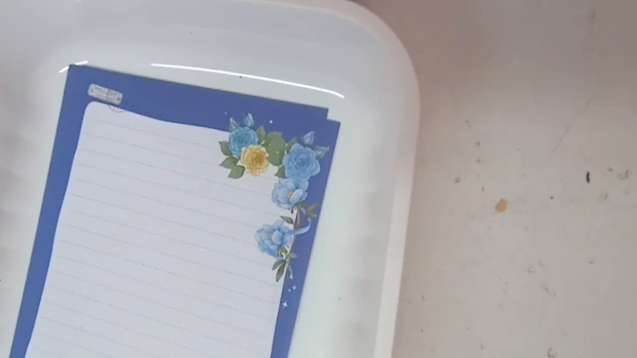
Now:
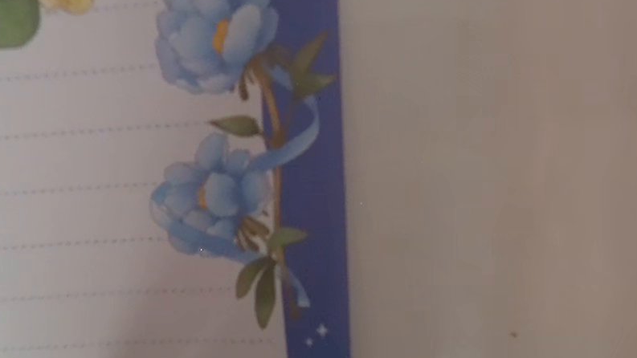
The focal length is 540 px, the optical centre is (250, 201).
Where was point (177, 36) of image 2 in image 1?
[279, 190]
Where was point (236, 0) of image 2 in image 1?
[297, 187]
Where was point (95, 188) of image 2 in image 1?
[241, 223]
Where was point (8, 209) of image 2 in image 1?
[214, 221]
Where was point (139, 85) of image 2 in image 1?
[264, 199]
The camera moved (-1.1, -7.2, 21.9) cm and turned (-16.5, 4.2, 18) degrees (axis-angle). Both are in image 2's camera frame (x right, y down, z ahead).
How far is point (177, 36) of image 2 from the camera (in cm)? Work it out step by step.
Same point in image 1: (279, 190)
Lens distortion: small, but non-square pixels can throw off triangulation
Depth by eye ≈ 9.2 cm
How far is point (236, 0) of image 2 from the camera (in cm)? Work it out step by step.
Same point in image 1: (297, 187)
Lens distortion: small, but non-square pixels can throw off triangulation
Depth by eye ≈ 9.0 cm
